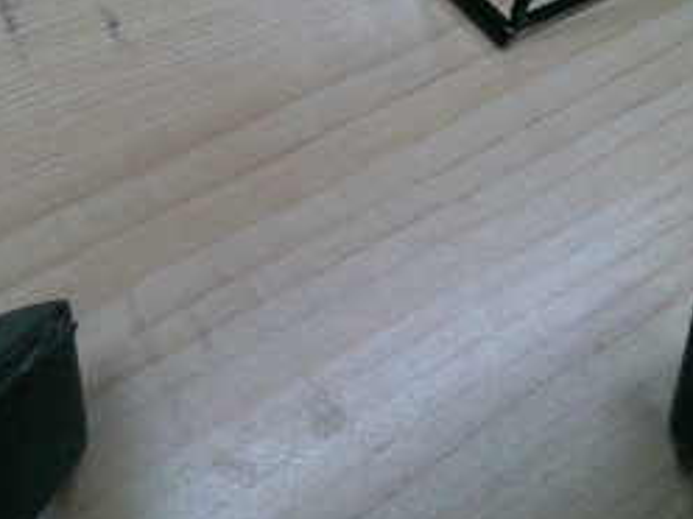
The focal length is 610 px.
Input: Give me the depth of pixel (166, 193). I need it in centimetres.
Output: 11.8 cm, roughly.
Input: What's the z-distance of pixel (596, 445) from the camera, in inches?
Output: Somewhere near 3.8 in.
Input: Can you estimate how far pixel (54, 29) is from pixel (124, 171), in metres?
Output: My estimate is 0.046 m.
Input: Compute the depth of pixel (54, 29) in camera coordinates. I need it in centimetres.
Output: Roughly 13.8 cm.
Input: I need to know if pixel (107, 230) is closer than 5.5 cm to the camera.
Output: No
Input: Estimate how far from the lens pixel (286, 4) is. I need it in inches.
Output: Somewhere near 5.7 in.
